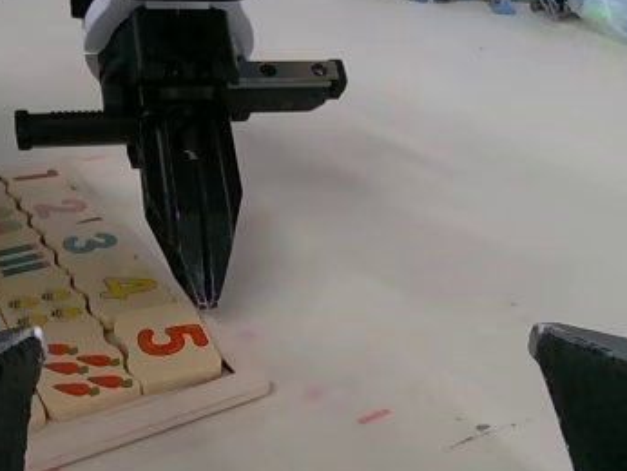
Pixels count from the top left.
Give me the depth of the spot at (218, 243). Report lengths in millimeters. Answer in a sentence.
Seen from the camera, the spot at (218, 243) lies at a depth of 246 mm.

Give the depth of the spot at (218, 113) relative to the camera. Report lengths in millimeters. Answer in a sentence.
The range from the camera to the spot at (218, 113) is 261 mm.

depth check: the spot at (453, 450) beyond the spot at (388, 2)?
Nope.

